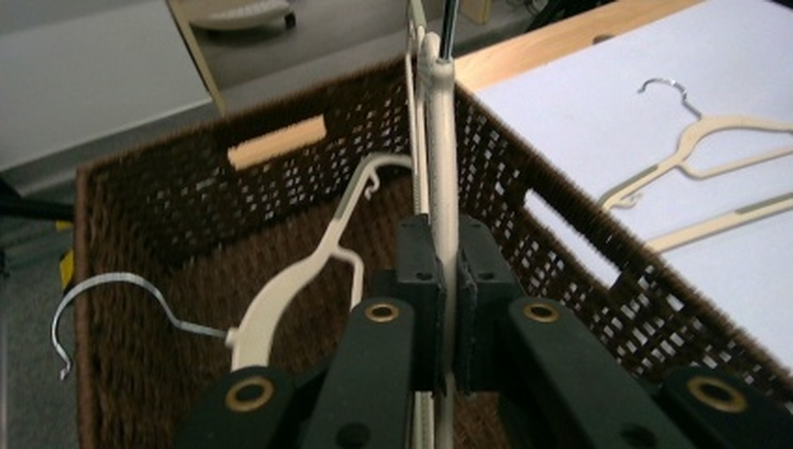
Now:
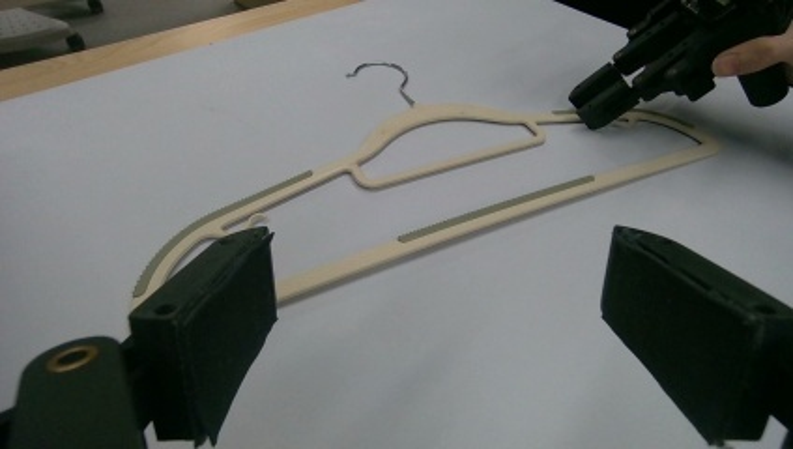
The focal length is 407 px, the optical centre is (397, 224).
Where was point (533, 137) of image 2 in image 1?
out of view
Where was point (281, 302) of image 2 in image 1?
[673, 246]
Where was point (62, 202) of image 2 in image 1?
hidden
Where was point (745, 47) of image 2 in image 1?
out of view
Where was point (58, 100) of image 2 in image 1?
hidden
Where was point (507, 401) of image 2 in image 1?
out of view
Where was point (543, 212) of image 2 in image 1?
out of view
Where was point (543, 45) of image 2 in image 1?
out of view
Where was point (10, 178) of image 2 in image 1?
hidden
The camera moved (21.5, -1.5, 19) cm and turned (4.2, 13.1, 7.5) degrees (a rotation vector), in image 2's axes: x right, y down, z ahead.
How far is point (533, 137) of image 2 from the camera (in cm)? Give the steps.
Same point in image 1: out of view, so can't triangulate
Depth ≈ 31.1 cm
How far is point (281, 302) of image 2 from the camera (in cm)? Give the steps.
Same point in image 1: (673, 246)
Lens distortion: small
Corrected for the turn = (673, 246) rotated by (-4.2, -13.1, -7.5) degrees = (557, 245)
Shift in x = 557 − 281 = 276 px
Pixels from centre = 557 − 397 = 160 px
Depth = (focal length × move right − pixels from centre × move ahead) ÷ shift = (407 × 21.5 − 160 × 19) ÷ 276 = (8750.5 − 3040) ÷ 276 = 5710.5 ÷ 276 = 20.7 cm
